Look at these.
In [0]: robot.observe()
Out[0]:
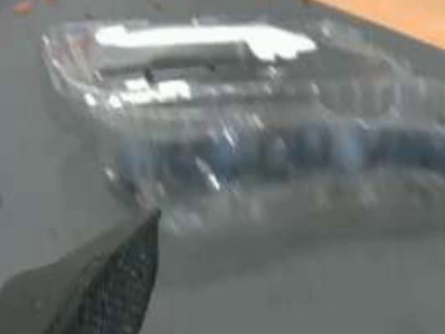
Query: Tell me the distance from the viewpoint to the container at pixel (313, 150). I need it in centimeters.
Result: 25.2 centimetres
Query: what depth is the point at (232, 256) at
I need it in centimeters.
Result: 22.1 centimetres
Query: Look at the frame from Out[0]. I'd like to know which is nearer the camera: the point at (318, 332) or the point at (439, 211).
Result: the point at (318, 332)
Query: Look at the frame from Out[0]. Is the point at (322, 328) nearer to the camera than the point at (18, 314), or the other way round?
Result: the point at (18, 314)
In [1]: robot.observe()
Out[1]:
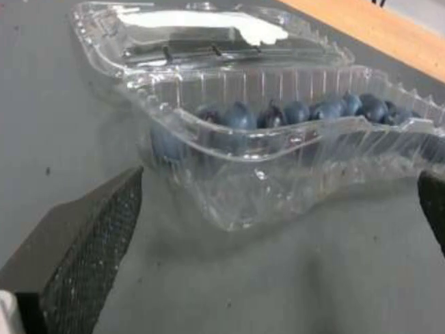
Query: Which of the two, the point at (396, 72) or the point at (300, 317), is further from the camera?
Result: the point at (396, 72)
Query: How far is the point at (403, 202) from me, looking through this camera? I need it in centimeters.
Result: 20.0 centimetres
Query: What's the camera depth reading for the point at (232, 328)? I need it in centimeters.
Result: 12.3 centimetres
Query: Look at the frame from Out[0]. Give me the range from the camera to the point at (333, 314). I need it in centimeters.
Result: 20.3 centimetres
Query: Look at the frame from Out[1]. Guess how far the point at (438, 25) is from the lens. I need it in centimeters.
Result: 238.3 centimetres
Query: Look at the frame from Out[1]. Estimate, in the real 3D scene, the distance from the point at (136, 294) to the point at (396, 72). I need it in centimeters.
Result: 34.4 centimetres
